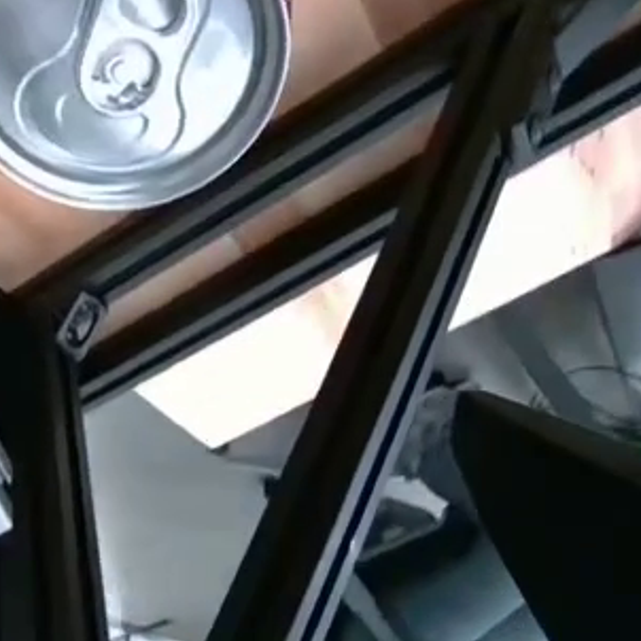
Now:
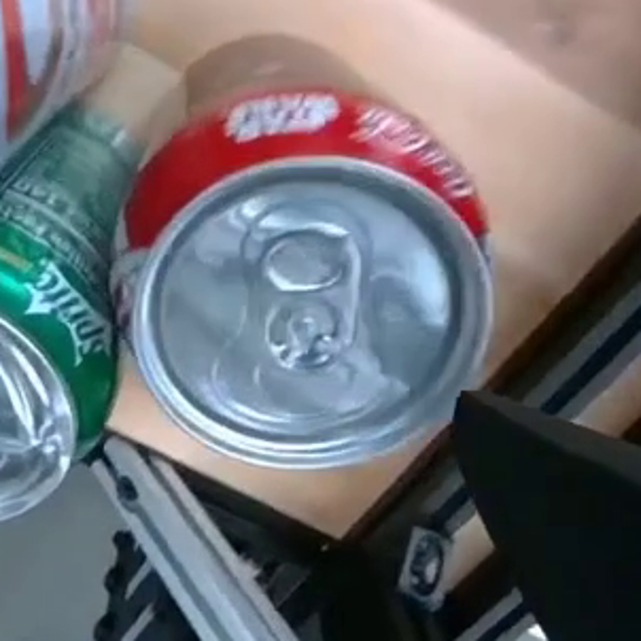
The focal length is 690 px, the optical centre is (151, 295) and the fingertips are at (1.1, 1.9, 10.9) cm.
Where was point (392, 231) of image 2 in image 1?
out of view
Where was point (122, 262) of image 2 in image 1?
out of view
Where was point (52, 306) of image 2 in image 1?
out of view
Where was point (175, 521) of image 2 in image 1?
out of view
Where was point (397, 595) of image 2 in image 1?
[53, 345]
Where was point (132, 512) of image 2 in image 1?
out of view
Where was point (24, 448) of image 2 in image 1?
out of view
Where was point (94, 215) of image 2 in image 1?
out of view
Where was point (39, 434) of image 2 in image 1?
out of view
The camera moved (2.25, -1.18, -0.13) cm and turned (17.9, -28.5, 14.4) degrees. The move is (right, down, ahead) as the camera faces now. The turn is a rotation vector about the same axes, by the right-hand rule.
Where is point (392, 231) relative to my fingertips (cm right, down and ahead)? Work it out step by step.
Same point in image 1: out of view, so can't triangulate
Depth by eye ~ 10.5 cm
Right of the camera = (x - centre x) * depth / focal length = (392 - 151) * 10.5 / 690 = 3.7 cm
Down from the camera = (y - centre y) * depth / focal length = (231 - 295) * 10.5 / 690 = -1.0 cm
From the fingertips = (right, down, depth) - fingertips = (3.7, -1.0, 10.5) - (1.1, 1.9, 10.9) = (2.6, -2.9, -0.4) cm
Would the fingertips close on that exact spot? no
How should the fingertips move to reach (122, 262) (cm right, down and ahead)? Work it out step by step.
Same point in image 1: out of view, so can't triangulate
Depth by eye ~ 11.7 cm
Right of the camera = (x - centre x) * depth / focal length = (122 - 151) * 11.7 / 690 = -0.5 cm
Down from the camera = (y - centre y) * depth / focal length = (262 - 295) * 11.7 / 690 = -0.6 cm
From the fingertips = (right, down, depth) - fingertips = (-0.5, -0.6, 11.7) - (1.1, 1.9, 10.9) = (-1.6, -2.5, 0.8) cm
Would the fingertips close on that exact spot? no
